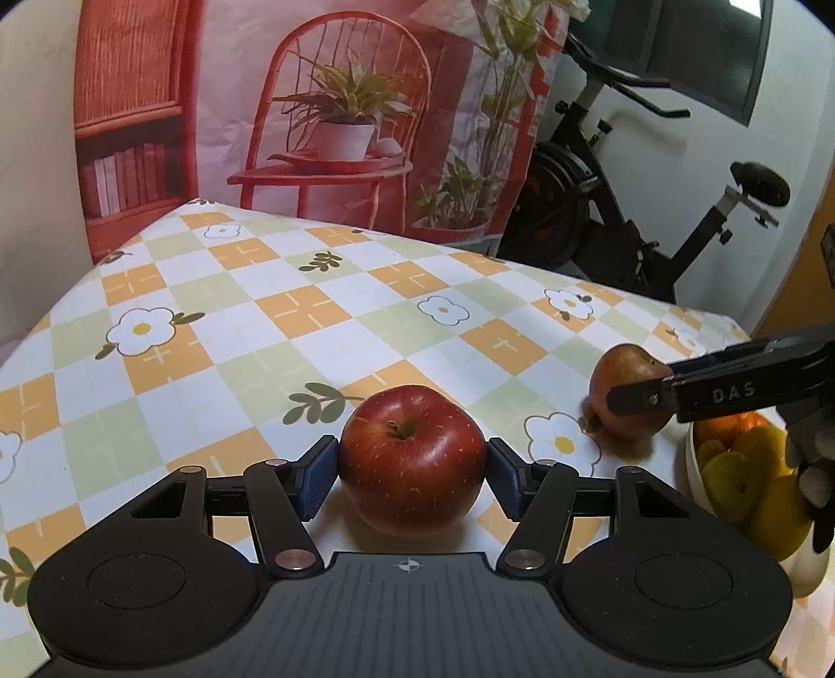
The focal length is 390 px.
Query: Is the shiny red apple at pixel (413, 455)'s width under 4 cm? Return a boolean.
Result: false
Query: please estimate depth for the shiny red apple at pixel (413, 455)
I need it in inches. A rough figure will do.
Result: 5 in
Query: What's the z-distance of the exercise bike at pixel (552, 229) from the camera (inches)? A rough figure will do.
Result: 50 in
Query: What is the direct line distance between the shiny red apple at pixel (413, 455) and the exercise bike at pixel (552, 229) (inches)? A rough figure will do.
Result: 52 in
